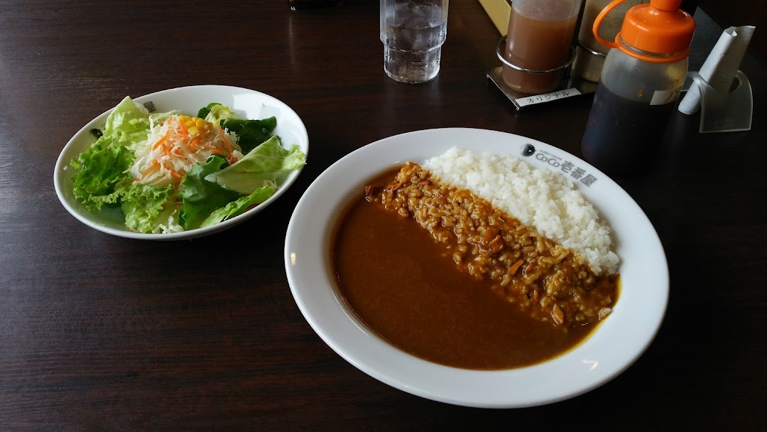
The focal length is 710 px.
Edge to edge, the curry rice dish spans 20.9 cm.
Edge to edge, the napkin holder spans 7.0 cm.
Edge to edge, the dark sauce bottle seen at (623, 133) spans 7.4 cm.
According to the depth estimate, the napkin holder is 65.7 cm from the camera.
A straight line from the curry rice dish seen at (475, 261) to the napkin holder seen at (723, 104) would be 31.1 cm long.
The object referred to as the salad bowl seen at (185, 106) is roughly 22.1 cm long.
